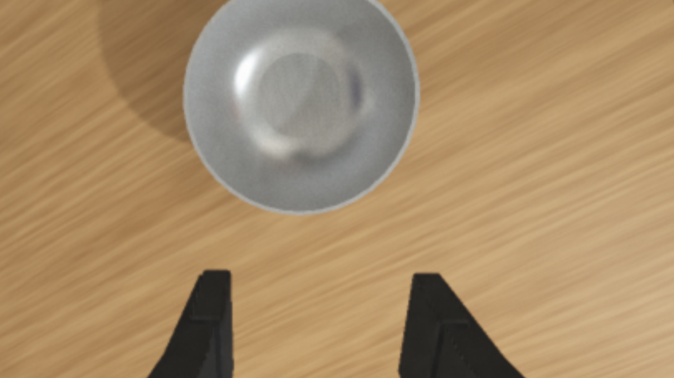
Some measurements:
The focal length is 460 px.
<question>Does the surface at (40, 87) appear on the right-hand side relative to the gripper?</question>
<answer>no</answer>
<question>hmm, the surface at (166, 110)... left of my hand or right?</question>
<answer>left</answer>
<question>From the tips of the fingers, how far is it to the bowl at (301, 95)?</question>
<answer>~27.2 cm</answer>
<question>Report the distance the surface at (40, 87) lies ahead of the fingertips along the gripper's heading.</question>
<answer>~28.3 cm</answer>
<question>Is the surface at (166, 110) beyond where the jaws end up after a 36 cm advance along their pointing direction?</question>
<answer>no</answer>
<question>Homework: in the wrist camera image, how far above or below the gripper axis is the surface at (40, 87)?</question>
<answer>up: 0.9 cm</answer>
